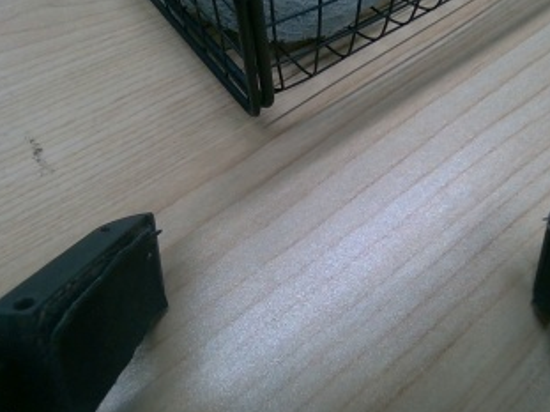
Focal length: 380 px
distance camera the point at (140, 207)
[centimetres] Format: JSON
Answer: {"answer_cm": 11.3}
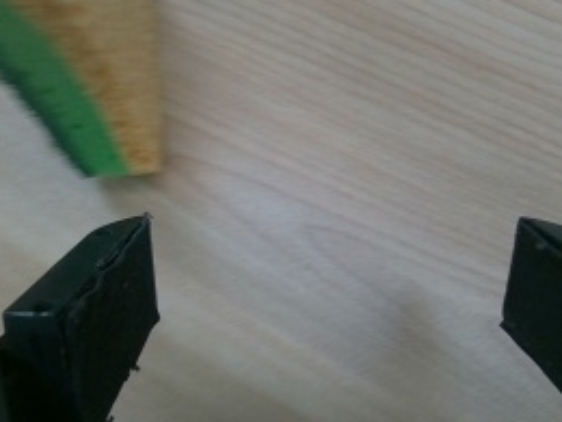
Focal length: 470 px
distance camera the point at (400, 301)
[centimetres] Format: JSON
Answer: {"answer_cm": 13.9}
